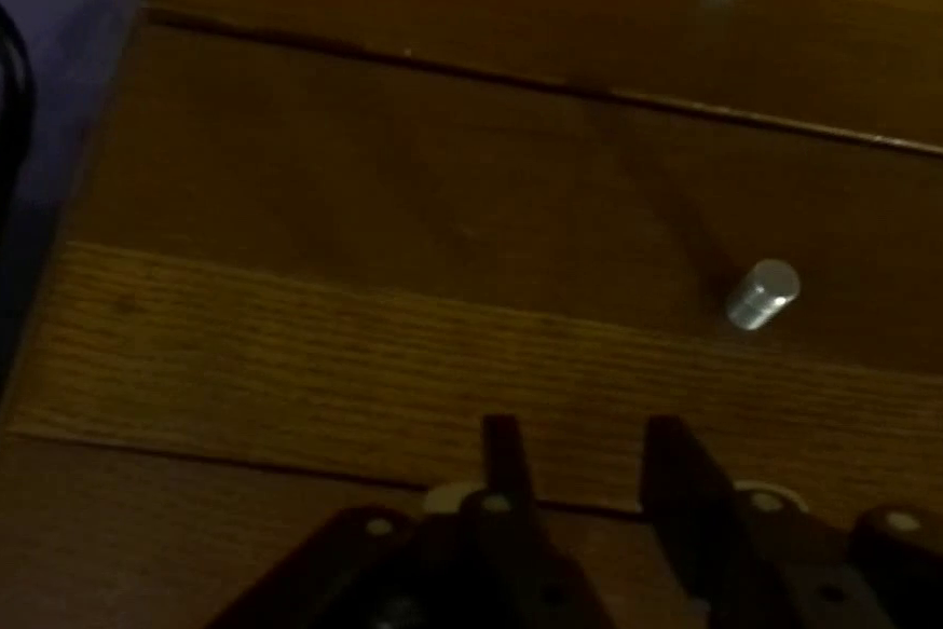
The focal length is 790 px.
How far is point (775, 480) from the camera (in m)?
0.194
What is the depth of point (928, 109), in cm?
25.6
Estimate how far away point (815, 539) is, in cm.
11.8
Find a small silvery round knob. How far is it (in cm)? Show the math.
Pixel: (766, 290)
Edges: (733, 323), (790, 266)
Apparent size = √((790 − 733)² + (323 − 266)²) = 81 px
Physical size ≈ 2.0 cm
Depth = focal length × physical size / apparent size = 790 × 2.0 / 81 = 19.5 cm
